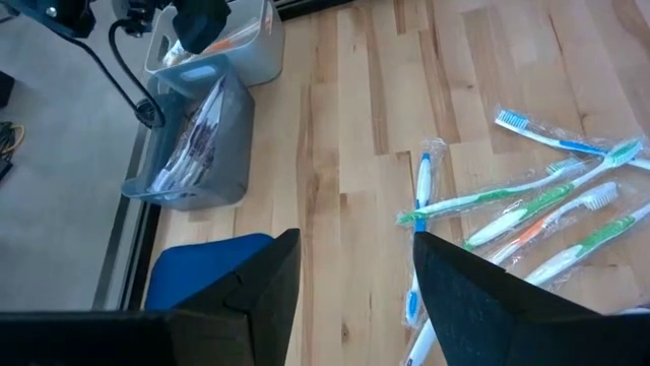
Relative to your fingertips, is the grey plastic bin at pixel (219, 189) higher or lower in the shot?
higher
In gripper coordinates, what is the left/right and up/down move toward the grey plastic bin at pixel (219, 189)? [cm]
left: 14.3 cm / down: 8.6 cm
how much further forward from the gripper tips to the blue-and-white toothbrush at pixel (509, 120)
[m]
0.264 m
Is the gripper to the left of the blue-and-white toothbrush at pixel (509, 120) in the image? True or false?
true
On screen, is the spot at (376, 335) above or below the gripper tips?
below
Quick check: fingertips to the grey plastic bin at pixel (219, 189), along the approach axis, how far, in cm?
28.0 cm
